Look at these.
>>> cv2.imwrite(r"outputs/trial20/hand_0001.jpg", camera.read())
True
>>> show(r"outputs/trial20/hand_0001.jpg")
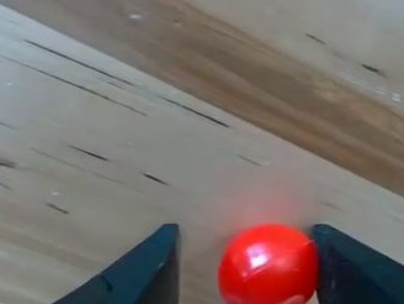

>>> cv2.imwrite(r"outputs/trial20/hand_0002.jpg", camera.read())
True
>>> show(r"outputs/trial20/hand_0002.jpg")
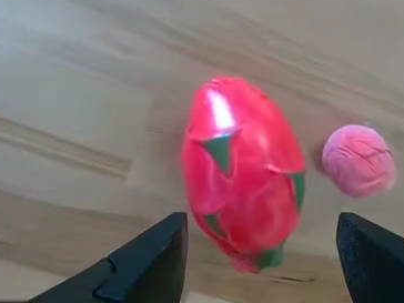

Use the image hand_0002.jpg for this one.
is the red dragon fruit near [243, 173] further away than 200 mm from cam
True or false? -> false
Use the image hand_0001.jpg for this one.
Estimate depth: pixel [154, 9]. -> It's roughly 83 mm from the lens.
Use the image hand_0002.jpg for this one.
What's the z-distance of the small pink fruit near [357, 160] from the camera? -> 141 mm or so.
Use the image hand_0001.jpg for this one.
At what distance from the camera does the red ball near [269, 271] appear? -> Roughly 89 mm from the viewpoint.
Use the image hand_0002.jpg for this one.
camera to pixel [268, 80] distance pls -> That's 152 mm.
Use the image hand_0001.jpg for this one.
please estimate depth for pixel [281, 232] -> Approximately 95 mm.
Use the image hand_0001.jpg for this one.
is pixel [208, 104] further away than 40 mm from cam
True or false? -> true
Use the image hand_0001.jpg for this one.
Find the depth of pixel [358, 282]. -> I'd estimate 76 mm.
